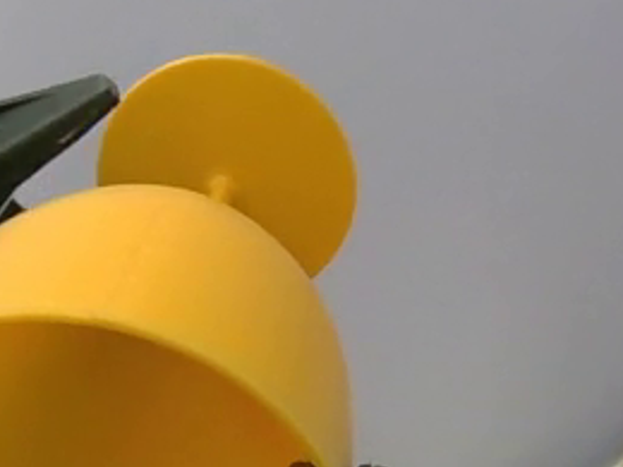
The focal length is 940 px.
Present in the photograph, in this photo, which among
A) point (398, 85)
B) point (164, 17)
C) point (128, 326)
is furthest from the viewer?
point (398, 85)

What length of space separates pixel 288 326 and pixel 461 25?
2.229 feet

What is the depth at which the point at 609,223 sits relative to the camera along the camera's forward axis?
85.0 centimetres

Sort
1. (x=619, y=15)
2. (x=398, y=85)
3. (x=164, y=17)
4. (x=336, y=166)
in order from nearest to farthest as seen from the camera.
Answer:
(x=336, y=166) → (x=164, y=17) → (x=398, y=85) → (x=619, y=15)

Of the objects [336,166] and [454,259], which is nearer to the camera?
[336,166]

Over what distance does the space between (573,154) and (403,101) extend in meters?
0.170

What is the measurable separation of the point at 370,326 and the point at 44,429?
61.5 centimetres

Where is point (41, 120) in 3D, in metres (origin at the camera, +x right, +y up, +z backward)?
(-0.060, 0.024, -0.221)

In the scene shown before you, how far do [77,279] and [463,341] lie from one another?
70.3cm

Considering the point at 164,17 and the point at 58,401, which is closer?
the point at 58,401

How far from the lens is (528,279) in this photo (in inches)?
32.52

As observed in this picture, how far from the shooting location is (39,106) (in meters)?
0.231

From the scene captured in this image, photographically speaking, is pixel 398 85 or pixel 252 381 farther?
pixel 398 85

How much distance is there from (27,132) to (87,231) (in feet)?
0.263

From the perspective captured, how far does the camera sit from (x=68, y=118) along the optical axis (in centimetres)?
21.9

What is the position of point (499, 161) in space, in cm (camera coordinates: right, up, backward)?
(16.1, 6.0, -81.0)

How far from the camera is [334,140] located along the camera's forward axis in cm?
26.8

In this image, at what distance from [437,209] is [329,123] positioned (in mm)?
536

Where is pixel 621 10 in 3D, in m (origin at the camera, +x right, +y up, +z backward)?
(0.274, 0.194, -0.840)

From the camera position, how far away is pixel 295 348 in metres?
0.145

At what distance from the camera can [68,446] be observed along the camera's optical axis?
17.6 cm

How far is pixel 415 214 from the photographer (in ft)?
2.583

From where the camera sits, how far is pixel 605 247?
33.48 inches
